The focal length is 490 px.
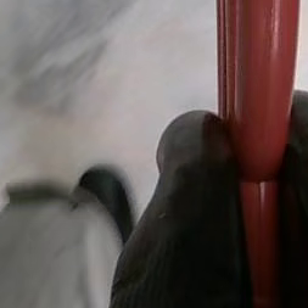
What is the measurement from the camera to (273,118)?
0.07 m

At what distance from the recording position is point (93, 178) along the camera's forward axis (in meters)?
0.63

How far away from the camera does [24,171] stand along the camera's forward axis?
2.124ft

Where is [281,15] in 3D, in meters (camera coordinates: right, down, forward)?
(0.018, -0.019, 0.067)

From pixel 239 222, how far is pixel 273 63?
0.02m

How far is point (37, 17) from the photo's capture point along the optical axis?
0.62 metres

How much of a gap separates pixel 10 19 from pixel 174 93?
8.90 inches

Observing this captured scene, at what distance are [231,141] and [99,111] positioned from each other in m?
0.57

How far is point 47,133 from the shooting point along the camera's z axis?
0.64m

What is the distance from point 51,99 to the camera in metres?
0.64

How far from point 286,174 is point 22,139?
60.2 centimetres

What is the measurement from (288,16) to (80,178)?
1.927 ft

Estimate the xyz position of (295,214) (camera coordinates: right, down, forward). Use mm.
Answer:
(20, 8, 68)

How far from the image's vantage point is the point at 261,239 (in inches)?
2.88

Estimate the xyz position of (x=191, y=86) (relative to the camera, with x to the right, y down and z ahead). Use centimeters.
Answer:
(4.8, -8.6, 62.5)

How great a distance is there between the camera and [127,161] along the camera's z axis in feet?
2.09

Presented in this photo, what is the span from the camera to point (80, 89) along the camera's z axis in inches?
24.96
